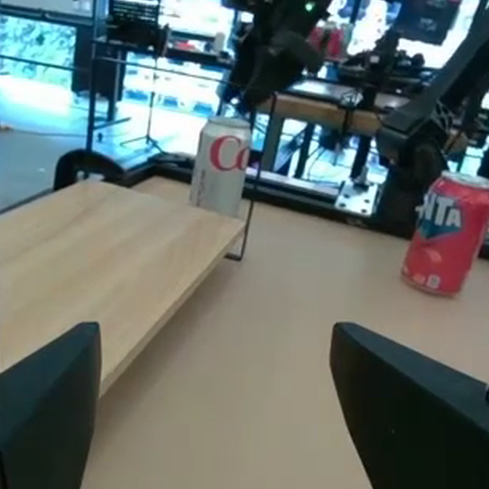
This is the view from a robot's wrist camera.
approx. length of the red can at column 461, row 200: 12.6 centimetres.
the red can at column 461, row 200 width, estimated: 6.5 centimetres.
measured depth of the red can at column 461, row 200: 51.1 centimetres.
